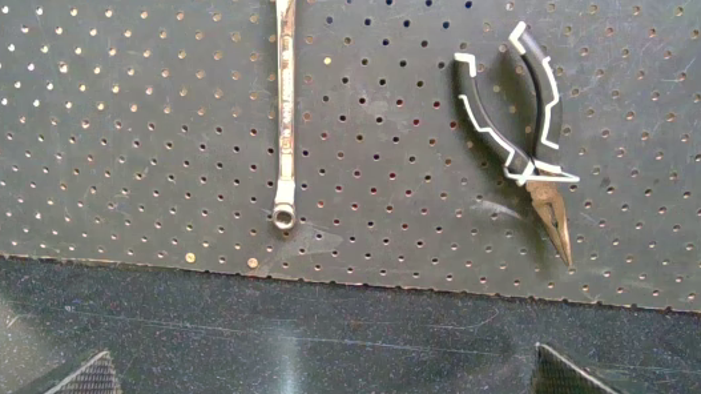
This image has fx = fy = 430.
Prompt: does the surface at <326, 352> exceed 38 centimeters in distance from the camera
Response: No.

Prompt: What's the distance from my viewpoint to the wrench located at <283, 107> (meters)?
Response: ~0.303 meters.

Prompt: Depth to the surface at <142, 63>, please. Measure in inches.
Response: ~11.9 inches.

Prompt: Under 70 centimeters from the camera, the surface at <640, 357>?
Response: Yes.

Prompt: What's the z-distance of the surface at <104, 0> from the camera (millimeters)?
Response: ~292 millimeters.

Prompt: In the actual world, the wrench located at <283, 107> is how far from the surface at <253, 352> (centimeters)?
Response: ~17.0 centimeters.

